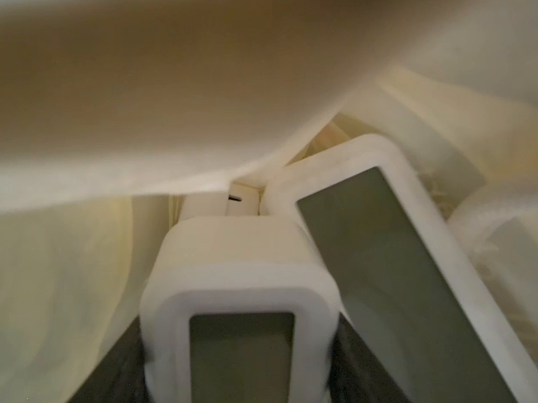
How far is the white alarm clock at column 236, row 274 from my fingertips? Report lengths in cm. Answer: 3 cm
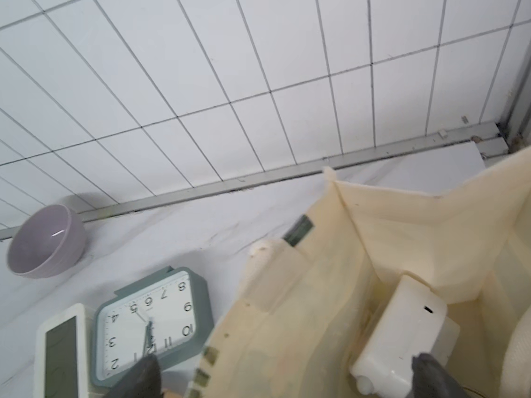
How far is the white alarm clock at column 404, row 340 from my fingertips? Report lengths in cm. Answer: 17 cm
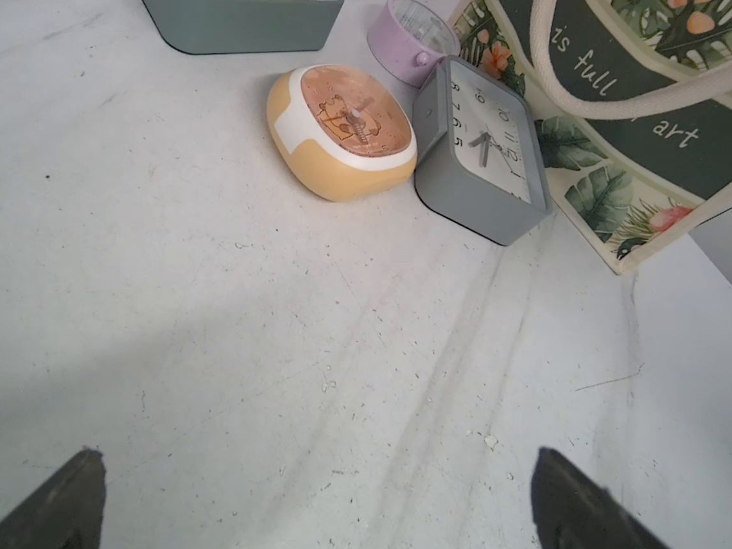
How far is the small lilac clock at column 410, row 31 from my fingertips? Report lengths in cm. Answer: 39 cm
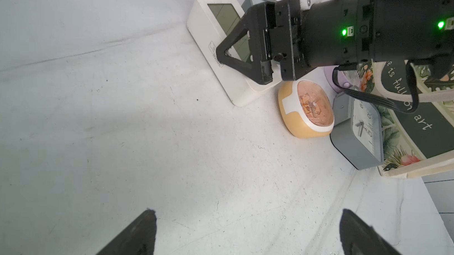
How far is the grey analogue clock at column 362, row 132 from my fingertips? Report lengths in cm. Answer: 33 cm
